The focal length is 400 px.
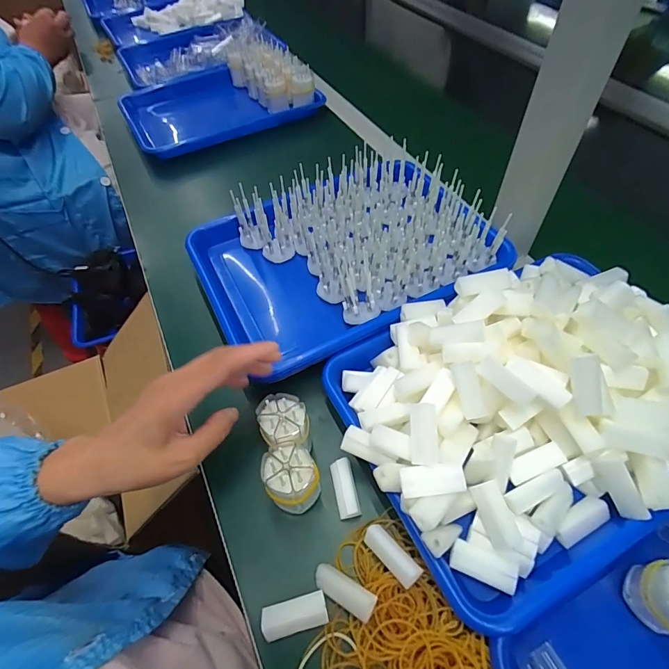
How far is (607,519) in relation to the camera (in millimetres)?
307

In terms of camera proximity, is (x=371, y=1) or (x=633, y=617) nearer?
(x=633, y=617)

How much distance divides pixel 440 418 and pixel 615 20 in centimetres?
33.1

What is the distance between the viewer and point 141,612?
0.29 m

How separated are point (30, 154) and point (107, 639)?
1.00 meters

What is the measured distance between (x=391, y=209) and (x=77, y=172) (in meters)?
0.79

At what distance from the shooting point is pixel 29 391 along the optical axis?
2.203 feet

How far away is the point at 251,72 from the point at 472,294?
0.63m

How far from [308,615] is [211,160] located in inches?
26.51

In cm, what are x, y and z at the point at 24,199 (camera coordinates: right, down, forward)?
(-67.4, -29.4, 86.9)

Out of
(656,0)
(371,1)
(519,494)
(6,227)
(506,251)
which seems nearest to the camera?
(519,494)

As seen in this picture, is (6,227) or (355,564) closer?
(355,564)

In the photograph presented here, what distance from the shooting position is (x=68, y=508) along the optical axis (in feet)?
0.93

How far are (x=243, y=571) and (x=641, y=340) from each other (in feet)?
1.22

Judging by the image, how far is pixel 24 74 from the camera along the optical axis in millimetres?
829

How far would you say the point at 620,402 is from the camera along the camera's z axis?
30.1cm

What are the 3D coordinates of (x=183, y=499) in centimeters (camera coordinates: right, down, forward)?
(-26.8, 29.2, 70.6)

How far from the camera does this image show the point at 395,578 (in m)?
0.29

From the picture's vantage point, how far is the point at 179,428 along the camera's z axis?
28.1cm

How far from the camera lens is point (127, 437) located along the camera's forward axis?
26.9cm

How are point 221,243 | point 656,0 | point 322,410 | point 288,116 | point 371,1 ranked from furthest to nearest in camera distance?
point 371,1 → point 656,0 → point 288,116 → point 221,243 → point 322,410

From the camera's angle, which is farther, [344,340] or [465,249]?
[465,249]

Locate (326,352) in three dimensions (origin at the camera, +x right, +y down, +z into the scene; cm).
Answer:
(-0.8, 1.8, 38.6)
